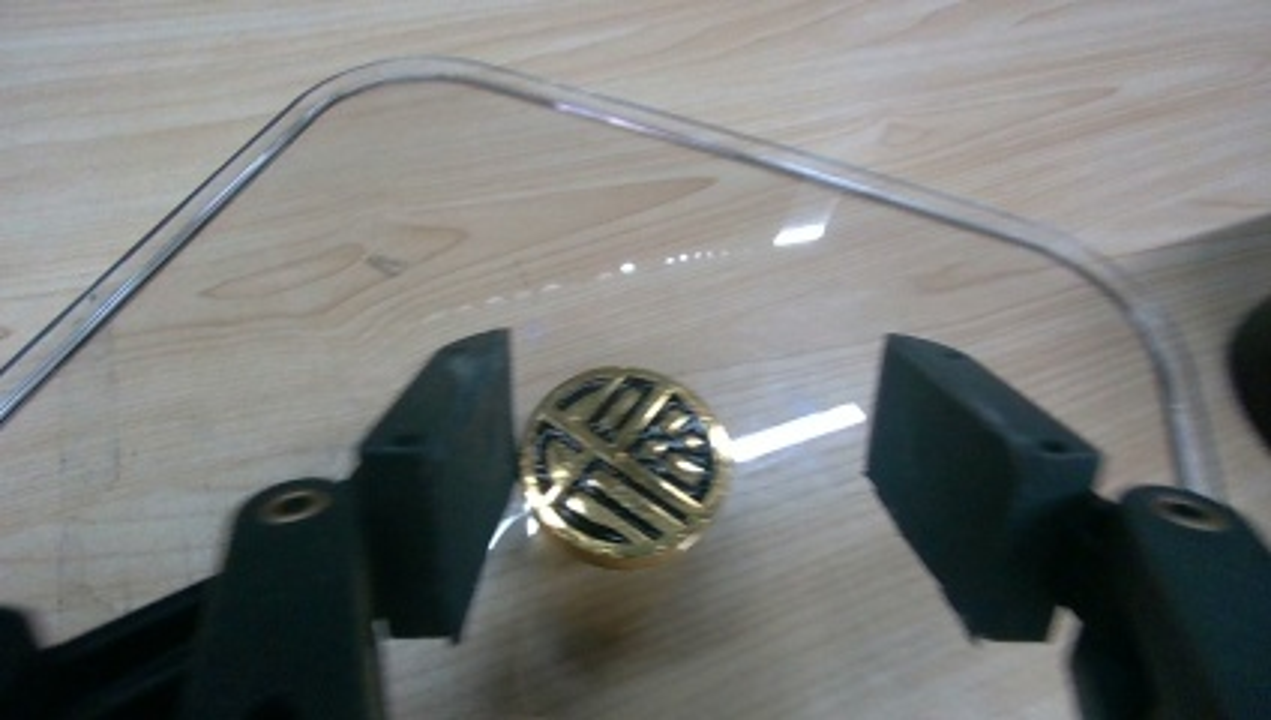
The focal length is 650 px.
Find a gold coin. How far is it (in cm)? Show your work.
Pixel: (625, 448)
Edge pixels: (537, 407), (706, 521)
Span in pixels = sqrt((706 - 537)**2 + (521 - 407)**2) = 204 px
Actual span ~ 3.2 cm
Depth = focal length * actual span / span in pixels = 650 * 3.2 / 204 = 10.2 cm
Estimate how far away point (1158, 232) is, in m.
0.198
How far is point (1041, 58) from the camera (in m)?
0.249
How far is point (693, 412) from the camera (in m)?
0.106
